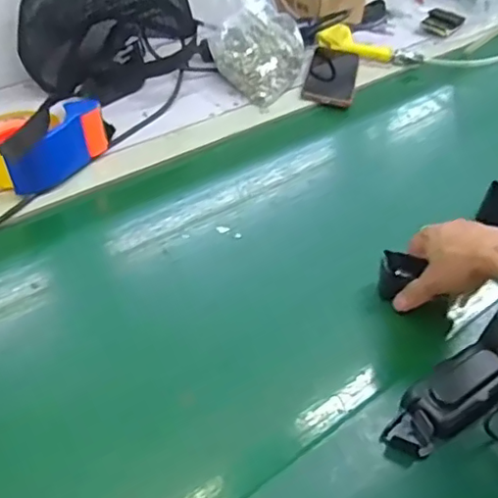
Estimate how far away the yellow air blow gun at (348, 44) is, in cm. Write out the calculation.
Edge pixels: (317, 32), (394, 53)
True span ≈ 13.5 cm
Apparent span = √((394 − 317)² + (53 − 32)²) = 80 px
Focal length ≈ 580 px
Depth = focal length × true span ÷ apparent span = 580 × 13.5 ÷ 80 = 97.9 cm
